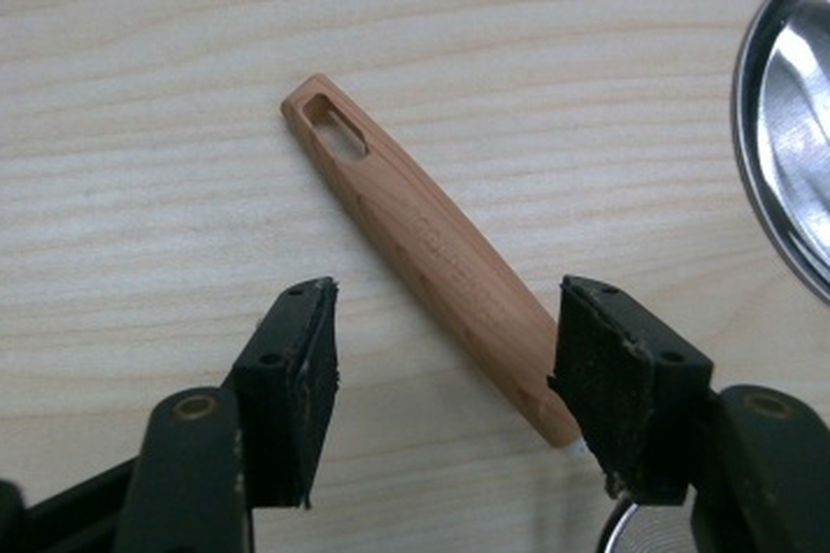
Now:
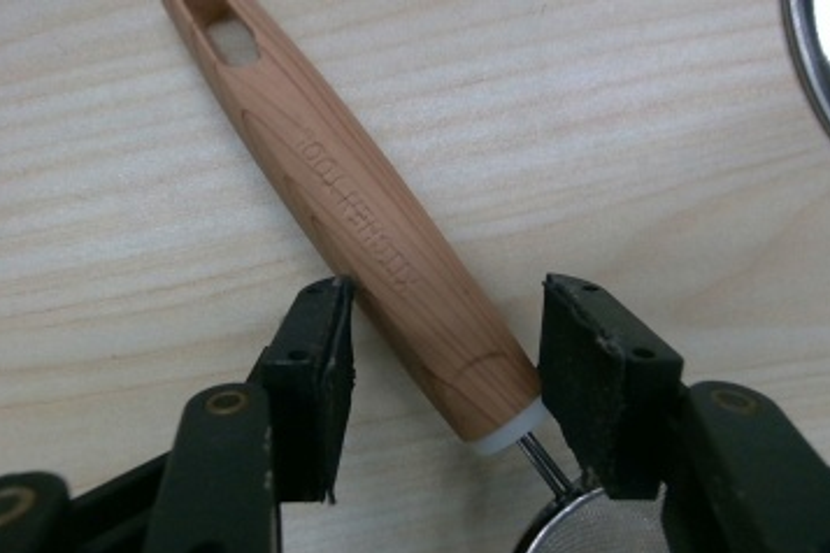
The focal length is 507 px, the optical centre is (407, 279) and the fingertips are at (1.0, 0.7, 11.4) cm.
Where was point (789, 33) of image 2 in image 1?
[740, 165]
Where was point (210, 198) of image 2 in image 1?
[309, 241]
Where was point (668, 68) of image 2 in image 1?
[662, 179]
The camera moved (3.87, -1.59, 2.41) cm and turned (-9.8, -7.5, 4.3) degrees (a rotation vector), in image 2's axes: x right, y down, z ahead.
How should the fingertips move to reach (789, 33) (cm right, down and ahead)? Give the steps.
Same point in image 1: (740, 165)
Lens distortion: small
With the camera's turn undone = (740, 165) rotated by (9.8, 7.5, -4.3) degrees = (856, 19)
Disparity in x = 856 - 789 = 67 px
Pixels from centre = 856 - 407 = 449 px
Depth = (focal length · move right - pixels from centre · move ahead) / disparity = (507 · 3.87 - 449 · 2.41) / 67 = (1962.09 - 1082.09) / 67 = 880 / 67 = 13.1 cm
Right of the camera = (x - centre x) · depth / focal length = (789 - 407) · 13.1 / 507 = 9.9 cm
Down from the camera = (y - centre y) · depth / focal length = (33 - 279) · 13.1 / 507 = -6.4 cm
Offset = (right, down, depth) - fingertips = (9.9, -6.4, 13.1) - (1.0, 0.7, 11.4) = (8.9, -7.1, 1.7) cm
Would the fingertips close on that exact spot? no
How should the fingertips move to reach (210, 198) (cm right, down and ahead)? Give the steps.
Same point in image 1: (309, 241)
Lens distortion: small
With the camera's turn undone = (309, 241) rotated by (9.8, 7.5, -4.3) degrees = (369, 158)
Disparity in x = 369 - 210 = 159 px
Pixels from centre = 369 - 407 = -38 px
Depth = (focal length · move right - pixels from centre · move ahead) / disparity = (507 · 3.87 - (-38) · 2.41) / 159 = (1962.09 - (-91.58)) / 159 = 2053.67 / 159 = 12.9 cm
Right of the camera = (x - centre x) · depth / focal length = (210 - 407) · 12.9 / 507 = -5.0 cm
Down from the camera = (y - centre y) · depth / focal length = (198 - 279) · 12.9 / 507 = -2.1 cm
Offset = (right, down, depth) - fingertips = (-5.0, -2.1, 12.9) - (1.0, 0.7, 11.4) = (-6.0, -2.8, 1.5) cm
Would the fingertips close on that exact spot? no
